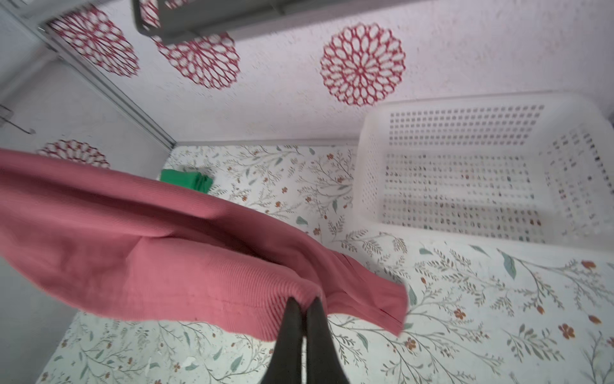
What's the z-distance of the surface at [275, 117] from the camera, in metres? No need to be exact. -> 0.61 metres.
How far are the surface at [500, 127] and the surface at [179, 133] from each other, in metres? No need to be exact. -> 0.93 metres.
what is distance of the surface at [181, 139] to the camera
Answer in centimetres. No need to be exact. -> 83 centimetres.
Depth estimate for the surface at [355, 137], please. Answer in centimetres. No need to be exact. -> 60 centimetres.
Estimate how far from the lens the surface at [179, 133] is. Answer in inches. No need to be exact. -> 31 inches.
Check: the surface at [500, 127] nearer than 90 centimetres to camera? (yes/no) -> Yes.
